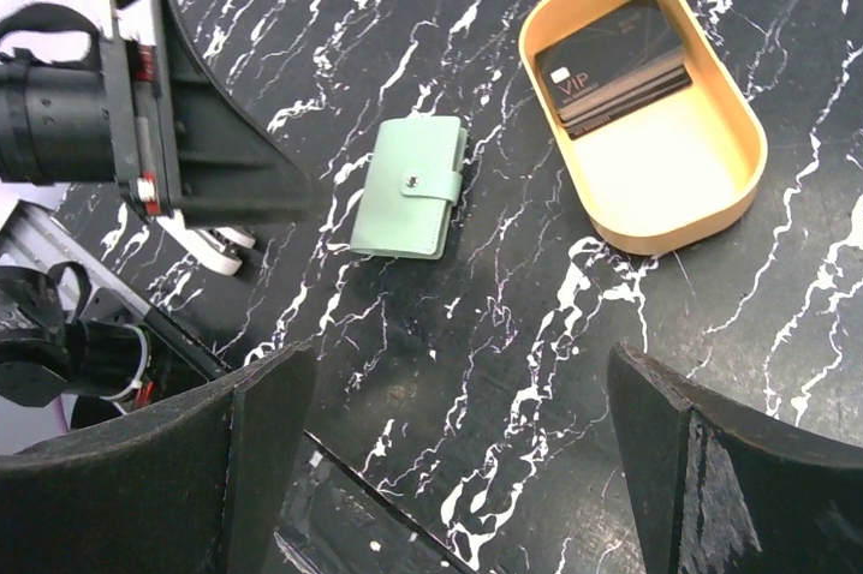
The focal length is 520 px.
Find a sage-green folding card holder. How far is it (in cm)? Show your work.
Location: (411, 185)
Opposite edges: (394, 256), (430, 116)
Apparent size = sqrt((430 - 394)**2 + (256 - 116)**2) = 145 px
True size ~ 10.8 cm
Depth = focal length * true size / apparent size = 520 * 10.8 / 145 = 38.7 cm
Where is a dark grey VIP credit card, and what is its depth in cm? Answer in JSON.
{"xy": [631, 39], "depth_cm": 33.8}
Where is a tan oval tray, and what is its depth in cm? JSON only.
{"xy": [666, 167], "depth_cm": 32.8}
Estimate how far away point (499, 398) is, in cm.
33.4
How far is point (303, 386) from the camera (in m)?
0.140
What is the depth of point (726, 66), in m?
0.336
